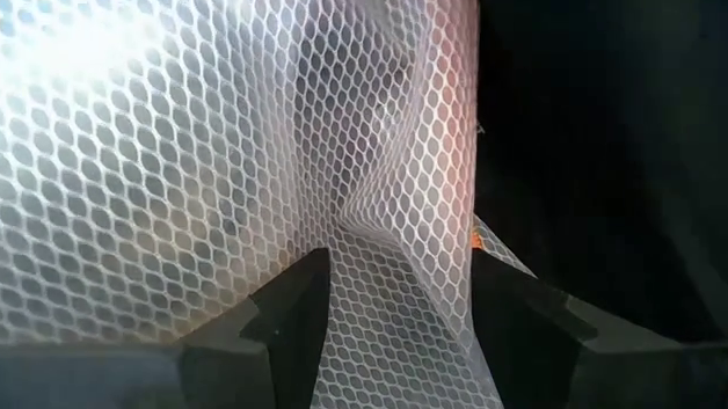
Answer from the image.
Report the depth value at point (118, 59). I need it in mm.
About 79 mm.
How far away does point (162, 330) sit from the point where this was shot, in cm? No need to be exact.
About 9 cm.
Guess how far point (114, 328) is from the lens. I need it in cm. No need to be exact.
About 9 cm.
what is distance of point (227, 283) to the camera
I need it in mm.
About 101 mm.
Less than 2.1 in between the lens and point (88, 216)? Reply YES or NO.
NO.
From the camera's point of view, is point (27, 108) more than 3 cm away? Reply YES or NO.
YES.
